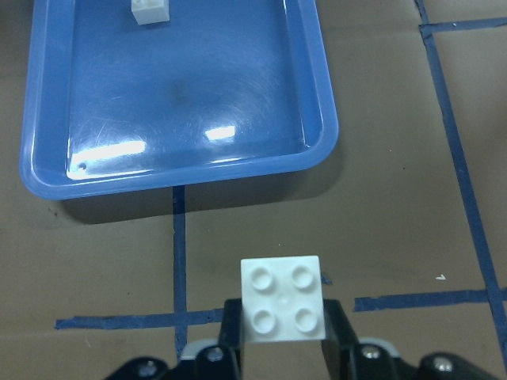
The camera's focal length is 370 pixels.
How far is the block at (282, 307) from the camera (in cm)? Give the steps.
Physical span: about 3.1 cm
Edges: (280, 257), (284, 340)
Apparent span = sqrt((284 - 280)^2 + (340 - 257)^2) = 83 px
Depth = focal length * physical span / apparent span = 370 * 3.1 / 83 = 13.8 cm
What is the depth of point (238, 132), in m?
0.327
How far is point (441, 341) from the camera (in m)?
0.265
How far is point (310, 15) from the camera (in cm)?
32.0
